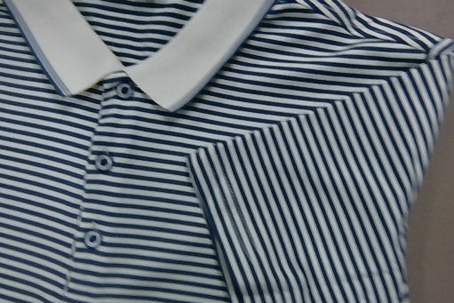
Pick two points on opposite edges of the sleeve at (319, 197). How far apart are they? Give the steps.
True size ≈ 13.5 cm
Edge pixels: (194, 182), (409, 208)
Size in the image = √((409 - 194)² + (208 - 182)²) = 217 px
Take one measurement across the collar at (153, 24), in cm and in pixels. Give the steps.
True size ≈ 16.5 cm
Edge pixels: (20, 25), (256, 24)
Size in the image = √((256 - 20)² + (25 - 24)²) = 236 px
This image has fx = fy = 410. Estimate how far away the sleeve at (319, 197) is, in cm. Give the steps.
Distance from the camera = focal length × true size / size in the image = 410 × 13.5 / 217 = 25.5 cm
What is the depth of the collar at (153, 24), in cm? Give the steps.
Distance from the camera = focal length × true size / size in the image = 410 × 16.5 / 236 = 28.7 cm
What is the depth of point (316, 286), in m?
0.245
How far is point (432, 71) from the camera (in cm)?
26.0
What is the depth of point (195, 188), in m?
0.262
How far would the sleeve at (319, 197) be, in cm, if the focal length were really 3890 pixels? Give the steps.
Distance from the camera = focal length × true size / size in the image = 3890 × 13.5 / 217 = 242.0 cm
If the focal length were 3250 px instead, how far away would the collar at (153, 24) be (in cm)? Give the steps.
Distance from the camera = focal length × true size / size in the image = 3250 × 16.5 / 236 = 227.2 cm
